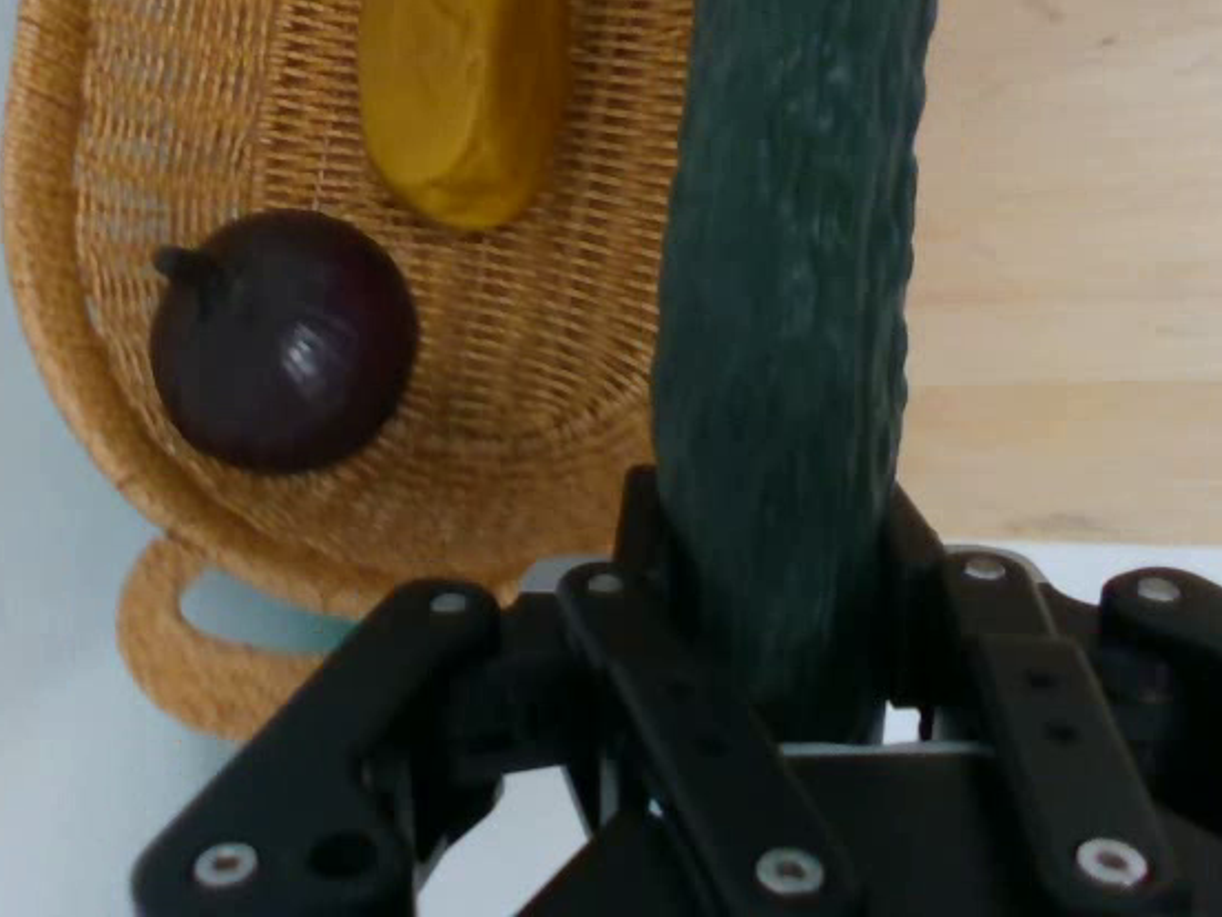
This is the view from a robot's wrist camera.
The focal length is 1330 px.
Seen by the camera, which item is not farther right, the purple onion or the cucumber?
the purple onion
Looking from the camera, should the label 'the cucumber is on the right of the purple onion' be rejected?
no
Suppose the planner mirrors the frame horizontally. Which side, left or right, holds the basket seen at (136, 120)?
right
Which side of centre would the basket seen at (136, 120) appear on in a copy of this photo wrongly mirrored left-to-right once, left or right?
right
